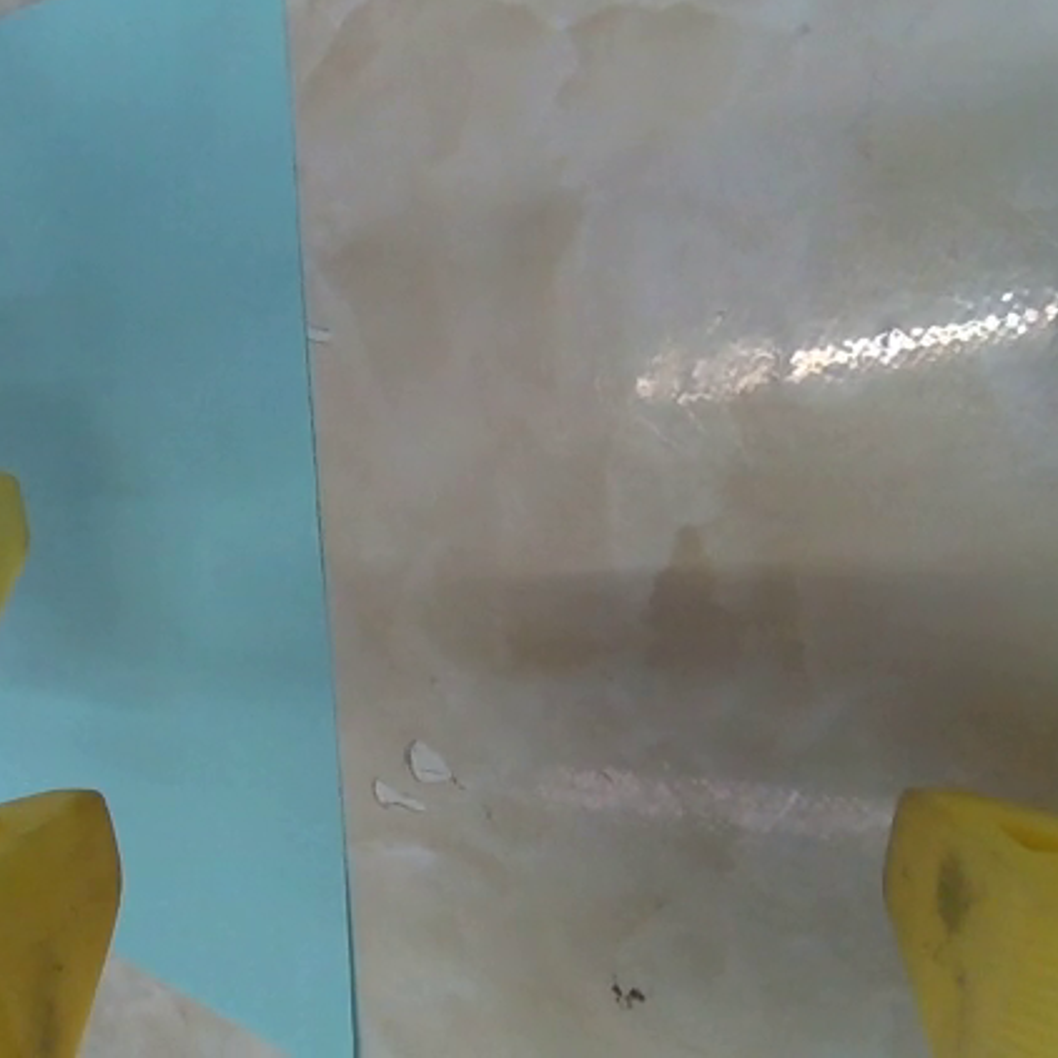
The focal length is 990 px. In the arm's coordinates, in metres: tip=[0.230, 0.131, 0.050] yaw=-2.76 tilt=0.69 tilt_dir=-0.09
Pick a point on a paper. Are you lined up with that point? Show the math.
Paper: pixel (36, 216)
Spot straight below the gripper: (691, 701)
Gap right in the image ≈ -0.139 m
Gap up in the image ≈ 0.068 m
Image right, in the arm's axes = (cos(yaw), sin(yaw)) = (cos(-2.76), sin(-2.76)) = (-0.928, -0.372)
Image up, in the arm's axes = (-sin(yaw), cos(yaw)) = (0.372, -0.928)
Move = gap right × image right + gap up × image up = -0.139 × (-0.928, -0.372) + 0.068 × (0.372, -0.928) = (0.154, -0.011) m
New position = tip + move = (0.230, 0.131) + (0.154, -0.011) = (0.384, 0.120) m
Distance to move = √(0.154² + (-0.011)²) = 0.154 m
Lined up (within 0.02 m)? 0.154 ≥ 0.02, so no
